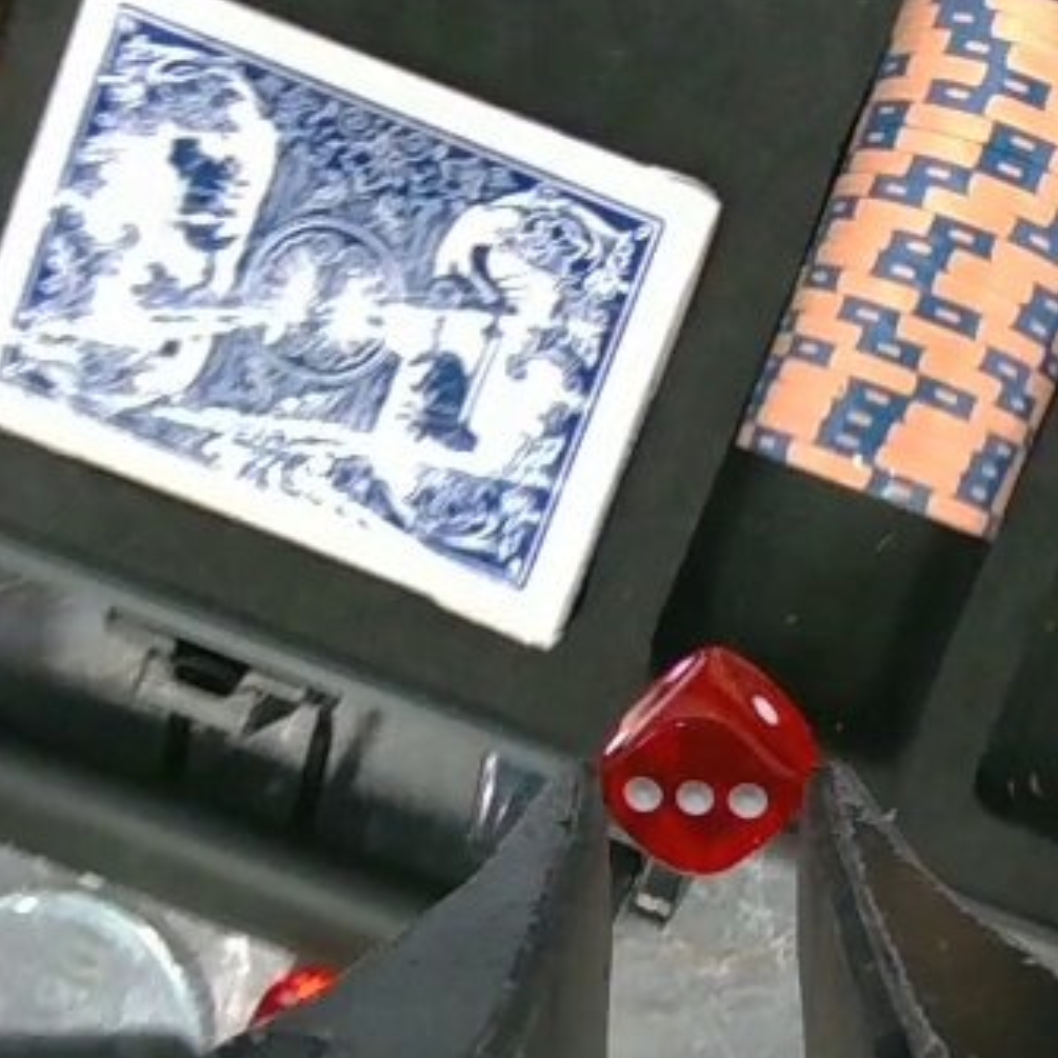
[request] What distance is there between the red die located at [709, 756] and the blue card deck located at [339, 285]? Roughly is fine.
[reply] About 90 mm apart.
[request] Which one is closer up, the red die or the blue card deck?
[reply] It looks like the red die is nearer.
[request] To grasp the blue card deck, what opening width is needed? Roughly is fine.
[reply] Around 90 mm, I'd say.
